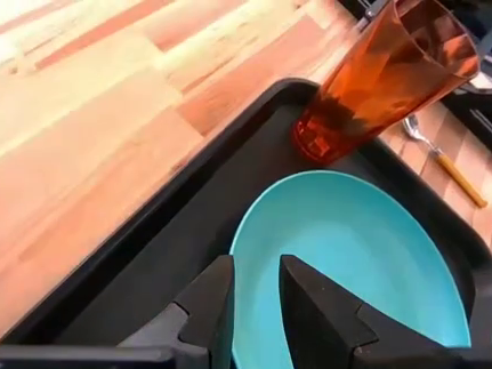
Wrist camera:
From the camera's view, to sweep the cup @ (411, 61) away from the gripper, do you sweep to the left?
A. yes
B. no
B. no
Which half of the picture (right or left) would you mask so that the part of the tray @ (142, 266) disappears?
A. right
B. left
B. left
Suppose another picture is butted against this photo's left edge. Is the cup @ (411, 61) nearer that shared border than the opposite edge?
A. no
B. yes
A. no
